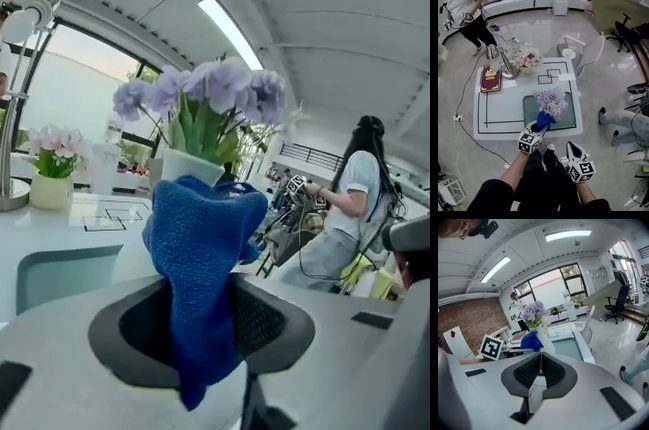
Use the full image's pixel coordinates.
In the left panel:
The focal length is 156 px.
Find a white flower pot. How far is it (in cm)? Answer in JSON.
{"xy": [185, 165], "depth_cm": 12.2}
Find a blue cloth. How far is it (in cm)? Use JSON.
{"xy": [200, 259], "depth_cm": 7.4}
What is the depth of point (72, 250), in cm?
20.5
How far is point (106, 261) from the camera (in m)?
0.239
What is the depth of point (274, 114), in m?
0.120
